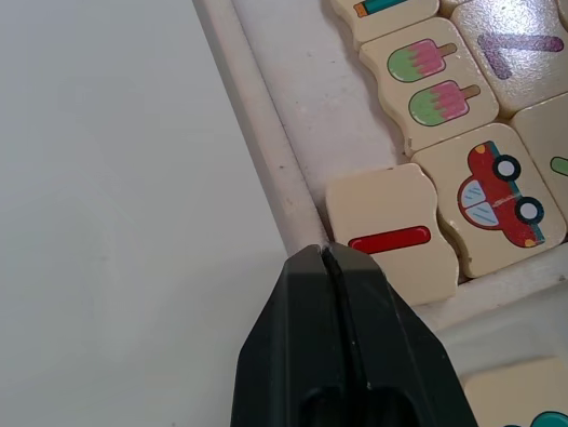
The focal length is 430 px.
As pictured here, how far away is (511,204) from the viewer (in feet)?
0.36

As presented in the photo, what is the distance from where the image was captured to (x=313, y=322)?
6.9 centimetres

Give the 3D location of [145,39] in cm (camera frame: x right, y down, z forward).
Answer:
(-4.3, -5.4, 13.2)

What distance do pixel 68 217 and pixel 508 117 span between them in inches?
4.95

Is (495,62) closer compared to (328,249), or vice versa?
(328,249)

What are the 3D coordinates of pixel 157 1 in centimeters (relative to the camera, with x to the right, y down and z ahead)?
(-4.0, -6.7, 13.4)

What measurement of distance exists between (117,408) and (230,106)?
86 mm

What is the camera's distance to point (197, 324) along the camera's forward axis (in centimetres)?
11.1

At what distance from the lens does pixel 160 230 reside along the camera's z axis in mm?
117

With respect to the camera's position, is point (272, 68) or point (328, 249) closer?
point (328, 249)

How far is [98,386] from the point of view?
4.29 inches

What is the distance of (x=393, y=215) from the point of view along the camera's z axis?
111 millimetres

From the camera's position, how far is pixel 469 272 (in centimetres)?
10.7

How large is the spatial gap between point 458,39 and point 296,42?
47mm

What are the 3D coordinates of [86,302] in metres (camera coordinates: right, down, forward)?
(-0.053, 0.024, 0.114)

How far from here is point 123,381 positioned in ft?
0.36

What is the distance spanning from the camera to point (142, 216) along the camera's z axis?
11.9cm

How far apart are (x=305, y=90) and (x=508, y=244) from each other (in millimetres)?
69

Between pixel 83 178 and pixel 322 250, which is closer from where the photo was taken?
pixel 322 250

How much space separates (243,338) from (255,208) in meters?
0.03

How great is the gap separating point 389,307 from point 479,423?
52 mm
